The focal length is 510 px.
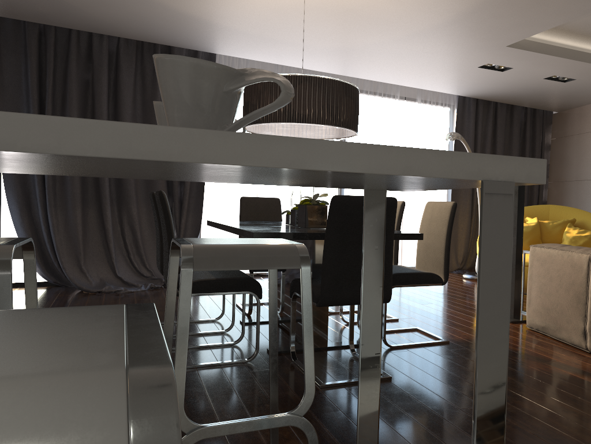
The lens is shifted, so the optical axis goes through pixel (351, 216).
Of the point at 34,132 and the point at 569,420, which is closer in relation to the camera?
the point at 34,132

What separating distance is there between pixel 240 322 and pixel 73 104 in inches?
115

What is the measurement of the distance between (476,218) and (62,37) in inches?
225

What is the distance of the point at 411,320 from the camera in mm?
4115

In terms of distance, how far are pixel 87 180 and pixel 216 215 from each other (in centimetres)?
142

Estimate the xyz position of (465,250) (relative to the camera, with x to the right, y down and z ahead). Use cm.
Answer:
(166, 48, 738)

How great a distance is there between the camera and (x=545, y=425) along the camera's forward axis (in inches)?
85.8

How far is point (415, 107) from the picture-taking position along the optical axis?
737 cm

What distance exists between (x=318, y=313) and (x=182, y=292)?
1974 mm

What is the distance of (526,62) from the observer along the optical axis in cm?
542

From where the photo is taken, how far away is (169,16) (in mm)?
4399

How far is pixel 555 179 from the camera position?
811 centimetres

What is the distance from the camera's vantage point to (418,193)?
742 cm

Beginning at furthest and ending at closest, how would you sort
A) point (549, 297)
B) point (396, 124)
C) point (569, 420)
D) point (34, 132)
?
point (396, 124), point (549, 297), point (569, 420), point (34, 132)

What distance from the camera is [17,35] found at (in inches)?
191

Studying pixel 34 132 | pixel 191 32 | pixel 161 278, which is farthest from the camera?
pixel 161 278

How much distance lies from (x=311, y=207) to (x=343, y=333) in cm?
100

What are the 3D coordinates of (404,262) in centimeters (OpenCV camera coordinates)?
(77, 65, 735)

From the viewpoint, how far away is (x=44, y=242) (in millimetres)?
5059

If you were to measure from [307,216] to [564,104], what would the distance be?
5.74 metres

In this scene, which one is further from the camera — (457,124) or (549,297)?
(457,124)

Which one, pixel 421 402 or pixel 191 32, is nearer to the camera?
pixel 421 402

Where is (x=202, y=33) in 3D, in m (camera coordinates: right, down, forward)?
(-1.41, -1.74, 4.83)
